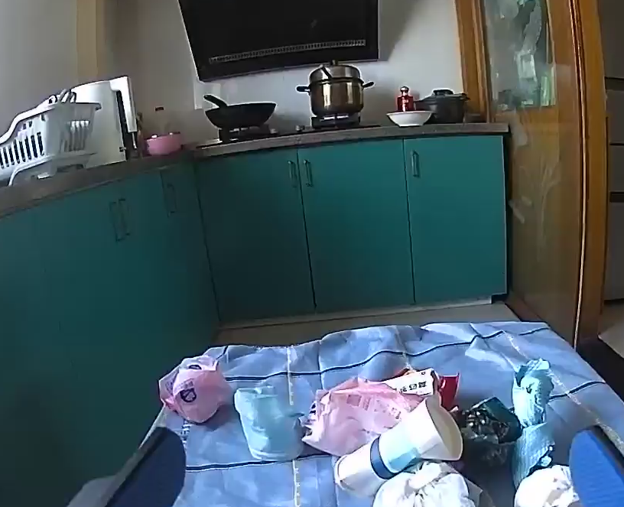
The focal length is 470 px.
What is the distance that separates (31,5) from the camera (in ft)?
4.755

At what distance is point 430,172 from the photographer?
6.088 feet

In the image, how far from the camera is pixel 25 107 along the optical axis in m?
1.484

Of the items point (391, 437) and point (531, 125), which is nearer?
point (391, 437)

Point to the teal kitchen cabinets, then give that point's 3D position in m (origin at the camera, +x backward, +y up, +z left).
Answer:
(13,282), at (-0.710, -0.036, 0.532)

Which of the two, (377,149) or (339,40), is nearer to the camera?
(377,149)

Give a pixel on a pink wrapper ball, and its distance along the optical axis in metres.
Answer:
(193, 389), 0.502 metres

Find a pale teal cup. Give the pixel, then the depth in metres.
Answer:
(263,431), 0.428 metres

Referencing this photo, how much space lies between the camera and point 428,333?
66.6cm

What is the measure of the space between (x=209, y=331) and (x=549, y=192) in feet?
4.594

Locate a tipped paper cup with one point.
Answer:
(403,454)

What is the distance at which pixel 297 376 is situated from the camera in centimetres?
59.1

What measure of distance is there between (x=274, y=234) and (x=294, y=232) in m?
0.083

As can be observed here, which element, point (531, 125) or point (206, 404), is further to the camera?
point (531, 125)

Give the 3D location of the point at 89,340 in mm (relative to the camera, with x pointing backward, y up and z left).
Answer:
(-955, -180, 501)

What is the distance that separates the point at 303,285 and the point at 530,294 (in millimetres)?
941

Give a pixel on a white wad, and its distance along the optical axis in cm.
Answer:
(550,498), 26.2 cm

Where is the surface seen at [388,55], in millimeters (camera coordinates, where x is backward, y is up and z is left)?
(-2243, 1023, -360)

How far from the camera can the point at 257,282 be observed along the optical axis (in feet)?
6.552

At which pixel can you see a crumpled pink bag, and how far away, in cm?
(353, 412), 39.6 cm

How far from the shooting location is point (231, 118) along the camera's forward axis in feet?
6.555

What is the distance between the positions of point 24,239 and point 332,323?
1395 millimetres

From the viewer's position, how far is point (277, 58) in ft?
7.233
